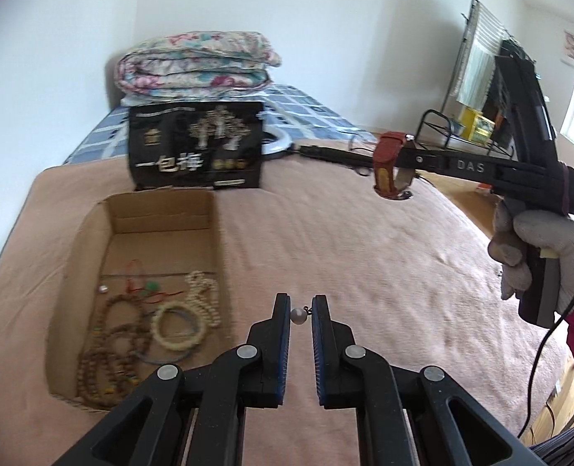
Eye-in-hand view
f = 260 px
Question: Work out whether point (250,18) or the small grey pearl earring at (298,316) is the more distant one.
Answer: point (250,18)

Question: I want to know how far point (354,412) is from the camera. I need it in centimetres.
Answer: 19.2 cm

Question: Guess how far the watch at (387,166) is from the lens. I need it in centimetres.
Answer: 17.7 cm

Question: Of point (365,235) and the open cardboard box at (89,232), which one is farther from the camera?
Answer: point (365,235)

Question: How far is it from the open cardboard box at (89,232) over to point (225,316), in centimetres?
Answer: 20.3 cm

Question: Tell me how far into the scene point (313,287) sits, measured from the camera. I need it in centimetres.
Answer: 30.2 cm

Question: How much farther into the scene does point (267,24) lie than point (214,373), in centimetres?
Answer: 112.7 cm

